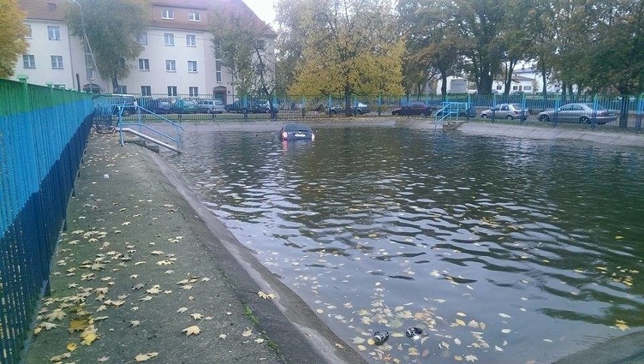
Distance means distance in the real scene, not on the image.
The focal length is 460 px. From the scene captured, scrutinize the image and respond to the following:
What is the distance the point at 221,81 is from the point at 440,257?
200 ft

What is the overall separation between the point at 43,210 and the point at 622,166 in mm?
21209

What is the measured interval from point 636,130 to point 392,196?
2364 cm

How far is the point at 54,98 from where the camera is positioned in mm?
9047

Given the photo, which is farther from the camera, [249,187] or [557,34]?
[557,34]

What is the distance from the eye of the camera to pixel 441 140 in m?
32.2

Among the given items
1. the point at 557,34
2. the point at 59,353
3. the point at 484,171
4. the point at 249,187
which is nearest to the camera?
the point at 59,353

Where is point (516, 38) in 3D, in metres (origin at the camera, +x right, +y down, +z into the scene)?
(20.92, -15.48, 49.97)

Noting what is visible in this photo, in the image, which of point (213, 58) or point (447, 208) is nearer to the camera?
point (447, 208)

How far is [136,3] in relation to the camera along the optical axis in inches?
2159

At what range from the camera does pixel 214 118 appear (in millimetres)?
43031

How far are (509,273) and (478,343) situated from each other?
2.54 meters

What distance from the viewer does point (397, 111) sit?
54.6m

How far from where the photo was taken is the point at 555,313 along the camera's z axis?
6512 mm

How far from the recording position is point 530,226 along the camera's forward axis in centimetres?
1049

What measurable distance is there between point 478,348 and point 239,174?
535 inches

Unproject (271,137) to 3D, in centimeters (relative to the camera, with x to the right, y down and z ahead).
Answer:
(-375, -336, 3472)

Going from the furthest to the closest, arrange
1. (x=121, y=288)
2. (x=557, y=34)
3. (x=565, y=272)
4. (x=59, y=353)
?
(x=557, y=34)
(x=565, y=272)
(x=121, y=288)
(x=59, y=353)

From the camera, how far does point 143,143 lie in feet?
75.2

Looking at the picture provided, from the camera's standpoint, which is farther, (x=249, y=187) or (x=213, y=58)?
(x=213, y=58)

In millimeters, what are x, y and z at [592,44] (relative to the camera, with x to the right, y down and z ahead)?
(18659, -9473, 32094)

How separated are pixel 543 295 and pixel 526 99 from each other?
41005mm

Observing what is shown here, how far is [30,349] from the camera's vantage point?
4.53 m
